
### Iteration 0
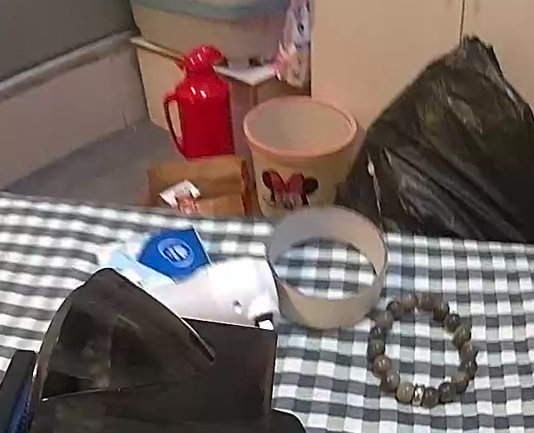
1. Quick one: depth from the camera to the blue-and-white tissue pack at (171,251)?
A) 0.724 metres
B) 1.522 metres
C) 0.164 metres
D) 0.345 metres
D)
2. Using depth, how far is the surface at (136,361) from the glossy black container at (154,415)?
0.012 metres.
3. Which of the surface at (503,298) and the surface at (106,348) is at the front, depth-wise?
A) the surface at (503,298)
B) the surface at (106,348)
B)
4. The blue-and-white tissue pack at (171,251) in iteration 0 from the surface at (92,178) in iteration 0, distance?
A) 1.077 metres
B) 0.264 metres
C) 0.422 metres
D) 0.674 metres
A)

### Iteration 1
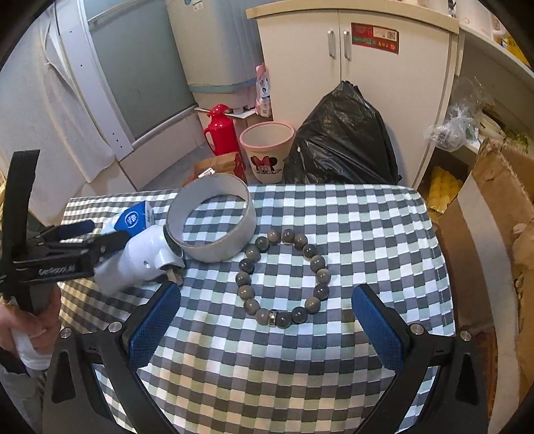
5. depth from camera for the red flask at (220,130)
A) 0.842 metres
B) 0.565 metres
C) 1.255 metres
A)
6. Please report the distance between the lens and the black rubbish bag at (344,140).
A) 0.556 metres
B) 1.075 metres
A)
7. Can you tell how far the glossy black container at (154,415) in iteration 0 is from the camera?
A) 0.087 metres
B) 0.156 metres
A)
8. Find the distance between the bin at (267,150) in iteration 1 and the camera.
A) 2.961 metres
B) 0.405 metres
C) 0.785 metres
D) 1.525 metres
C)
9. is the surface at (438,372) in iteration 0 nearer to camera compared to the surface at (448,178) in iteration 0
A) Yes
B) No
A)
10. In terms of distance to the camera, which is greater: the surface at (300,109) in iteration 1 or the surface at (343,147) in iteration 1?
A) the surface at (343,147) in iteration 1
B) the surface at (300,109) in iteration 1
B)
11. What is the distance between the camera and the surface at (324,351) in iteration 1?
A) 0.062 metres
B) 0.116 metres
B)
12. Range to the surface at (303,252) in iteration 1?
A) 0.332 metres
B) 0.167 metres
B)
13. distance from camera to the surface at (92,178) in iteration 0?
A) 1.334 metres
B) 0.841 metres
A)
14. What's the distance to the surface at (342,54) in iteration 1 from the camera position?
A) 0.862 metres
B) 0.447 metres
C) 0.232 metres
B)
